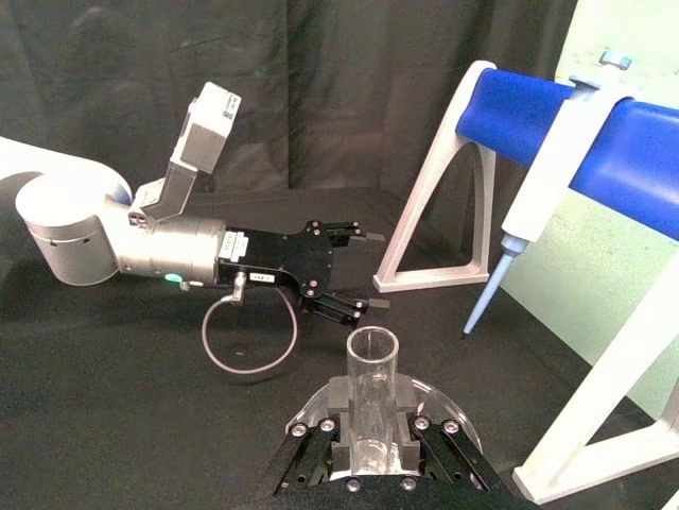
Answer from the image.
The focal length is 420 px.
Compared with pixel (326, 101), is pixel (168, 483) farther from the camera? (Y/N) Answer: N
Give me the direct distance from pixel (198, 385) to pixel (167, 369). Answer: 3.8cm
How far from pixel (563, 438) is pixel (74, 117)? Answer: 74.9cm
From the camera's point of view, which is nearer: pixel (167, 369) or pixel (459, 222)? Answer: pixel (167, 369)
